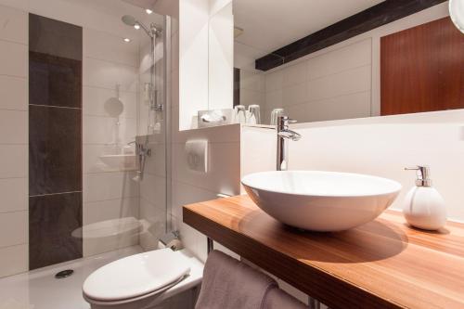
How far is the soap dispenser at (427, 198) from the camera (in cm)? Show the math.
Edge pixels: (424, 165), (424, 230)
Actual size ≈ 15.1 cm
Size in the image = 230 − 165 = 65 px
Focal length ≈ 220 px
Depth = focal length × actual size ÷ size in the image = 220 × 15.1 ÷ 65 = 51.1 cm
